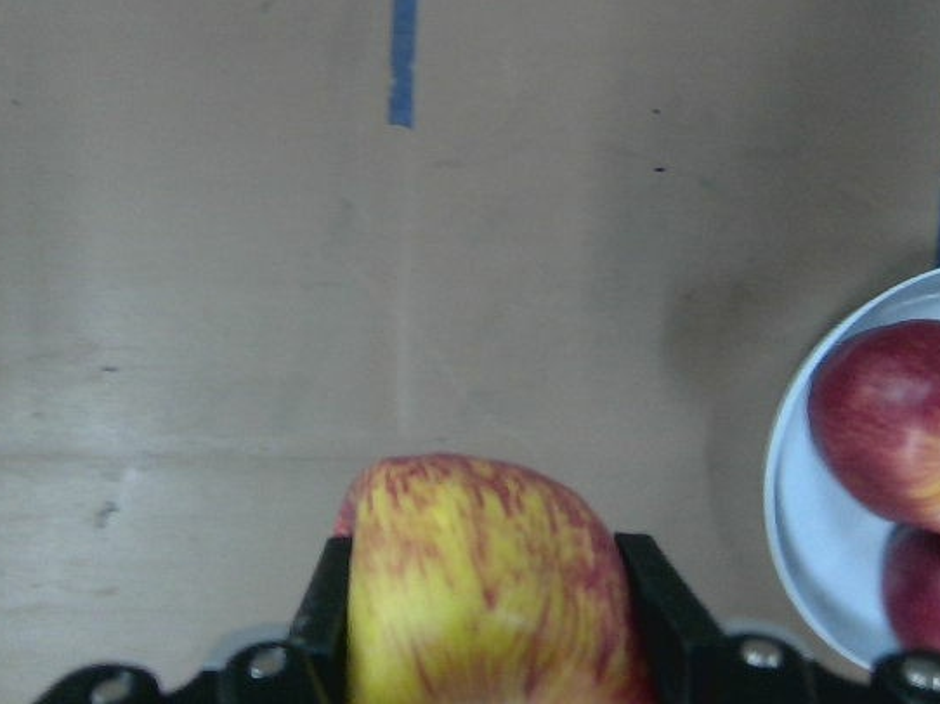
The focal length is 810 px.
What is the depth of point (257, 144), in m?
0.32
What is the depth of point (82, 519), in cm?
33.4
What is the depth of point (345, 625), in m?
0.13
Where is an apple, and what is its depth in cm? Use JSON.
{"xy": [488, 590], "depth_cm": 12.1}
